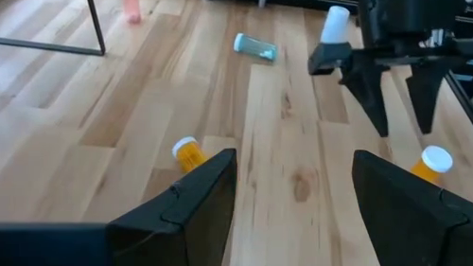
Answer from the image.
From the viewpoint of this photo, the white cap at (437, 159) is 11.2 inches away.
The lateral move that lines the hand up with the white cap at (437, 159) is 5.6 inches right.
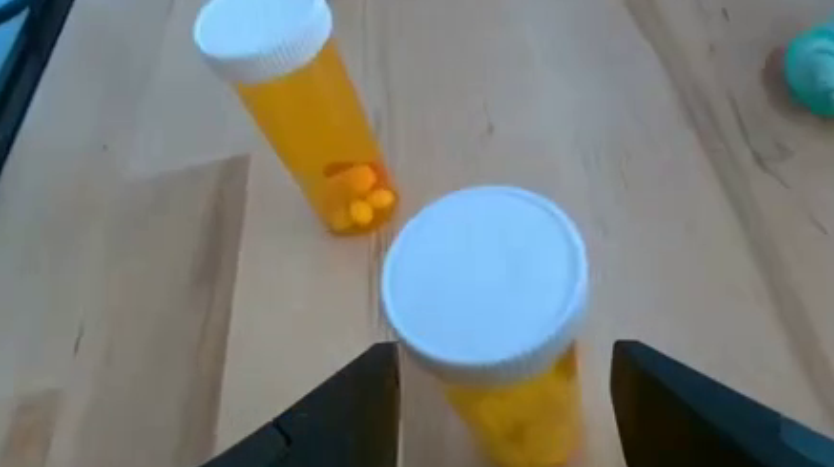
From the viewpoint of this photo, the white cap at (485, 275) is 3.0 inches away.
The lateral move that lines the hand up with the orange white-capped bottle at (264, 27) is 1.8 inches left.
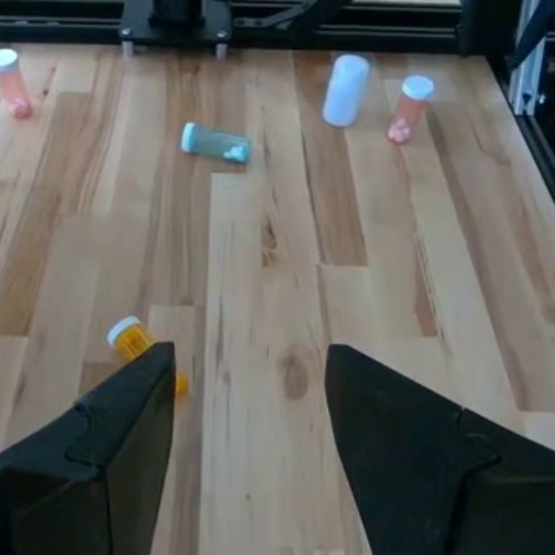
From the viewpoint of this photo, the toppled orange bottle is 13.6 inches away.
The lateral move that lines the hand up with the toppled orange bottle is 2.7 inches left.
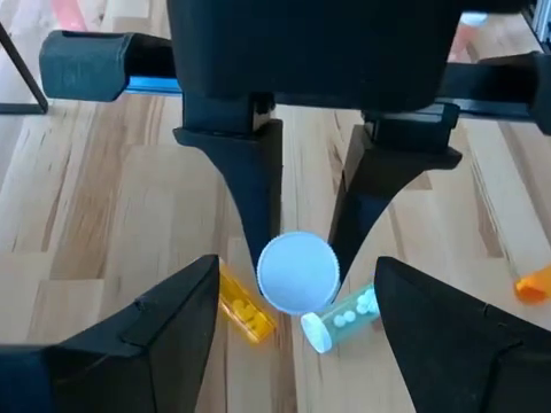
From the viewpoint of this photo, the toppled orange bottle at (251, 319) is 9.7 inches away.
The lateral move that lines the hand up with the toppled orange bottle at (251, 319) is 0.9 inches left.
